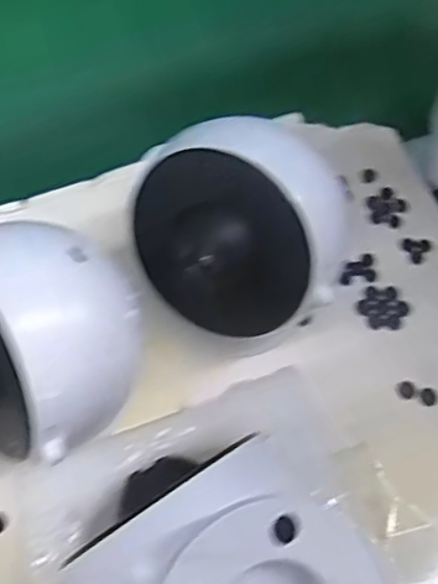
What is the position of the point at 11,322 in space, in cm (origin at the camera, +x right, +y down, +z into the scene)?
(-8.2, 1.2, 27.0)

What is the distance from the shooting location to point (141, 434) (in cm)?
33.6

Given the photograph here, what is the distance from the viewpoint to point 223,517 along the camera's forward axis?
22.6 cm

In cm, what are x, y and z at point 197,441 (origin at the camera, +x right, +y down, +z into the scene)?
(-1.1, 7.0, 32.9)

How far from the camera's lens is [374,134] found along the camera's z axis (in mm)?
449

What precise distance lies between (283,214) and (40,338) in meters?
0.12

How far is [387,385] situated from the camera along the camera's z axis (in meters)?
0.39

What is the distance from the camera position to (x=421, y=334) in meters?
0.40

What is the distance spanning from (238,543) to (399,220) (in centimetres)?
26.4

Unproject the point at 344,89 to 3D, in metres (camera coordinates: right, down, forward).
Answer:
(0.159, -0.260, 0.877)

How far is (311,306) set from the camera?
0.32m

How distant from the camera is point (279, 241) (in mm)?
311

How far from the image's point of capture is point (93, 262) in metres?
0.30

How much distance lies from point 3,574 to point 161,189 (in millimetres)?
203

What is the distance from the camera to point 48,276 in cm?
28.3
